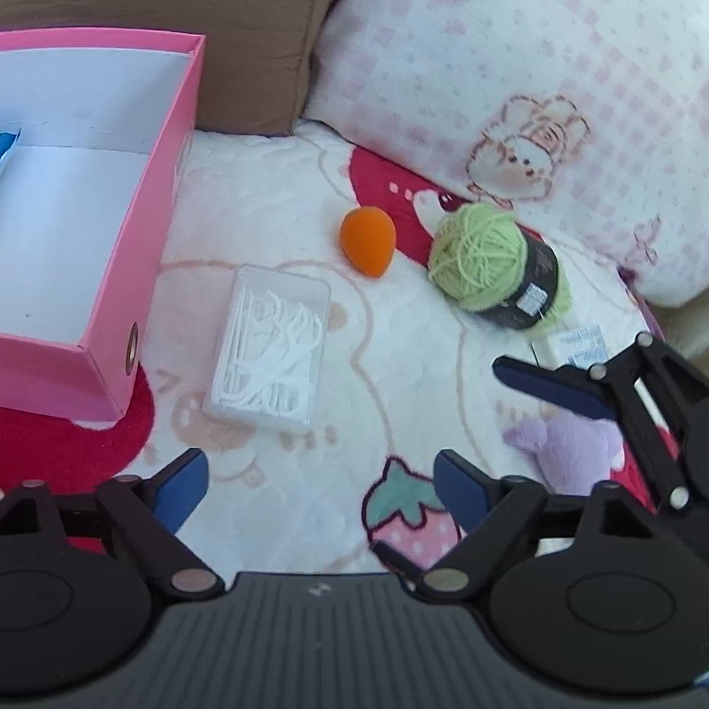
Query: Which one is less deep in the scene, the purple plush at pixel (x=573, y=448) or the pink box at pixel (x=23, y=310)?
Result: the pink box
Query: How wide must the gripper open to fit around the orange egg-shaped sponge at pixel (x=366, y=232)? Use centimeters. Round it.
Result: around 4 cm
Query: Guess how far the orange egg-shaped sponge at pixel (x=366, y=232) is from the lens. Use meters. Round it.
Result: around 0.28 m
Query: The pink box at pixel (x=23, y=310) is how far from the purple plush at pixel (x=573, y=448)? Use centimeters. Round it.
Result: around 37 cm
